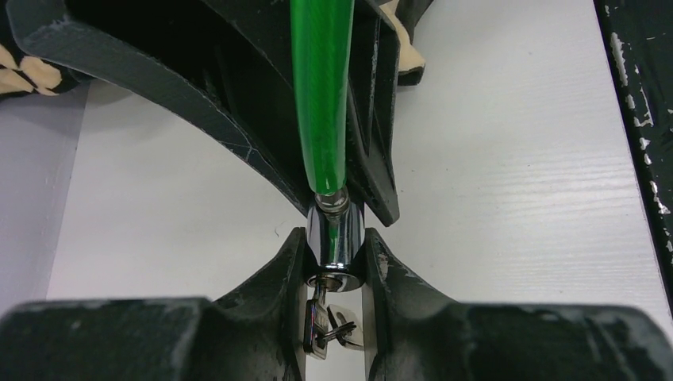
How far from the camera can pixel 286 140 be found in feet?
0.408

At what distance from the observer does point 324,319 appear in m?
0.113

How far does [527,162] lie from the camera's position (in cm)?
27.6

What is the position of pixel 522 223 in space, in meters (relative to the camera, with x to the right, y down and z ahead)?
(0.141, 0.025, 0.267)

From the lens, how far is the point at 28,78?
43.3 cm

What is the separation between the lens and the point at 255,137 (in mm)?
113

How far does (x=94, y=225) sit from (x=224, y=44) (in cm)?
49.9

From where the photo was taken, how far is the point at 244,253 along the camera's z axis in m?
0.365

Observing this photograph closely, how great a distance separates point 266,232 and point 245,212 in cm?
3.7

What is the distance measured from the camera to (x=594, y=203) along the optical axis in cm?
25.1

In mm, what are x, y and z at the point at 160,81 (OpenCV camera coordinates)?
(-49, -30, 92)

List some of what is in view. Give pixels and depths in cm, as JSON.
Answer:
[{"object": "key", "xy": [317, 313], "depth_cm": 11.1}]

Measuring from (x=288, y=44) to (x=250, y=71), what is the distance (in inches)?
1.38

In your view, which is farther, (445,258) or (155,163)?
(155,163)

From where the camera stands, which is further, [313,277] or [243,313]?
[313,277]

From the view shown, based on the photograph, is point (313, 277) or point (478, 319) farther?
point (313, 277)

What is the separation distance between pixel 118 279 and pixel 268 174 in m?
0.423

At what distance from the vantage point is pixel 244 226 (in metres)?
0.374
